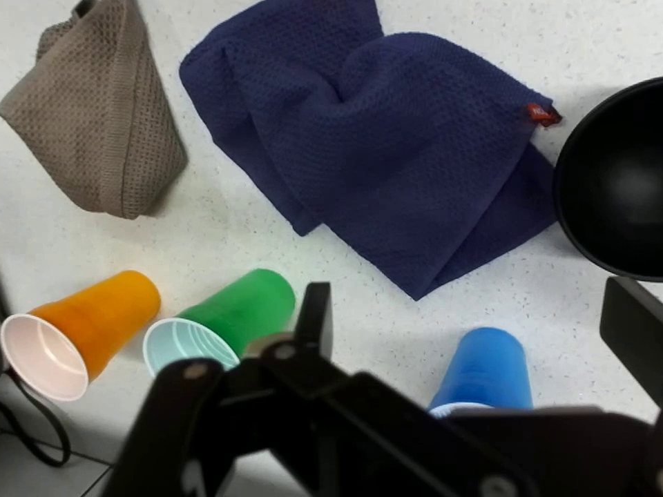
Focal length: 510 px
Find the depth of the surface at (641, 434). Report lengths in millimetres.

Approximately 87 millimetres.

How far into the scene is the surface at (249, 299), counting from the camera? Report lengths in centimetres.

The camera is 44.0 centimetres from the surface at (249, 299).

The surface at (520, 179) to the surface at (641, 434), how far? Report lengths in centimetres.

28.9 centimetres

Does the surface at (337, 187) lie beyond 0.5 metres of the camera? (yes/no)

No

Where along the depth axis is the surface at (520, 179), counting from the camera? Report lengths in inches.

13.9 inches from the camera.

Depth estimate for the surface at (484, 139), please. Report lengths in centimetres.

Roughly 34.1 centimetres from the viewpoint.

